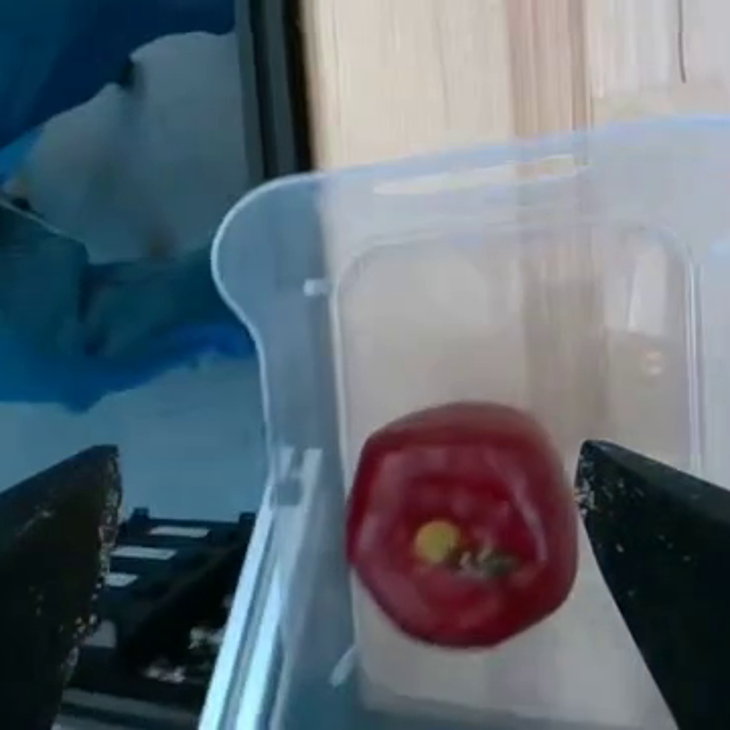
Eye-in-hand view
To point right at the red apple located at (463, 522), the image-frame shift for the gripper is down.
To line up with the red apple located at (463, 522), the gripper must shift right.
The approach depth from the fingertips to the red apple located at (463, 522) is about 4.5cm.
